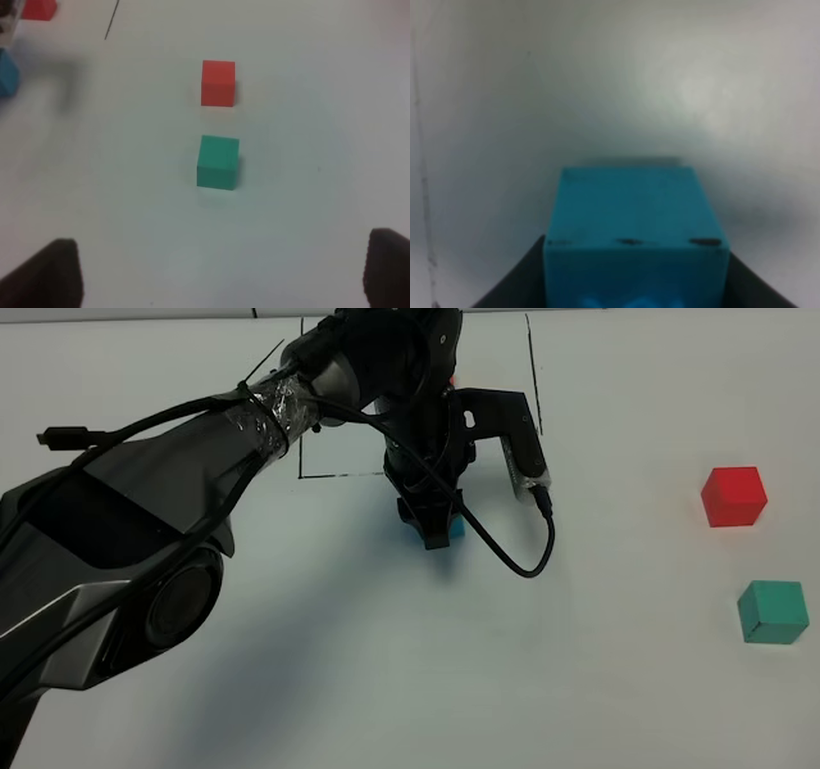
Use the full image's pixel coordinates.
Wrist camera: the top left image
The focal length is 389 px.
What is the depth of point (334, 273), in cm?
36.5
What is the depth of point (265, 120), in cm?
48.3
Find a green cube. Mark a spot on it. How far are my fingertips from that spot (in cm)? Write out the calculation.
Where the fingertips would meet: at (214, 251), depth ≈ 12.0 cm
Green cube: at (218, 162), depth ≈ 38.7 cm
Forward = object depth - fingertip depth = 38.7 - 12.0 = 26.7 cm
Right of the fingertips ≈ 0.9 cm
Down from the fingertips ≈ -2.2 cm
Straight-line distance = √(forward² + right² + down²) = √(26.7² + 0.9² + (-2.2)²) = 26.8 cm
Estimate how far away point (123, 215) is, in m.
0.39
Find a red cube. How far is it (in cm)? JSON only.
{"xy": [218, 81], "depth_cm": 46.2}
